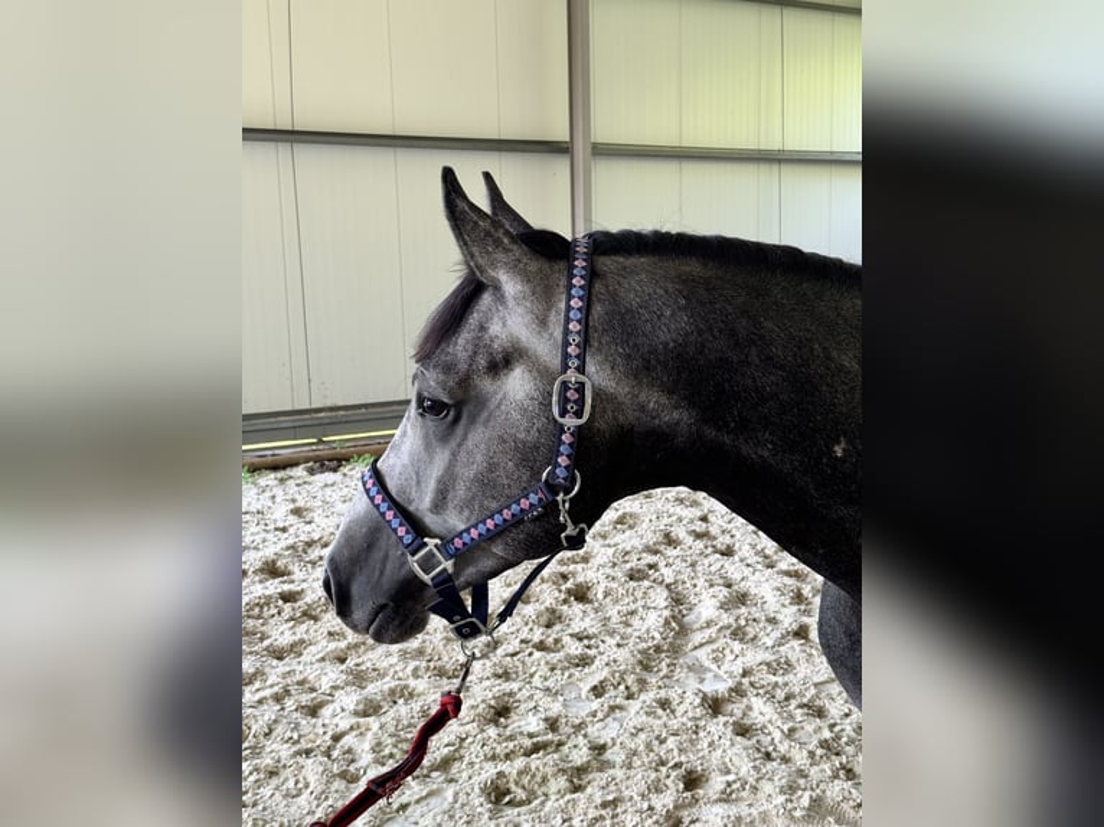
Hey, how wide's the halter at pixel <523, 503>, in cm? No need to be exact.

31 cm.

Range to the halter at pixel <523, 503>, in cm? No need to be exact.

163 cm.

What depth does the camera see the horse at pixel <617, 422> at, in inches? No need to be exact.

62 in.

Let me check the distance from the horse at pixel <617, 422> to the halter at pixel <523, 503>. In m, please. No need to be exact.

0.18 m.

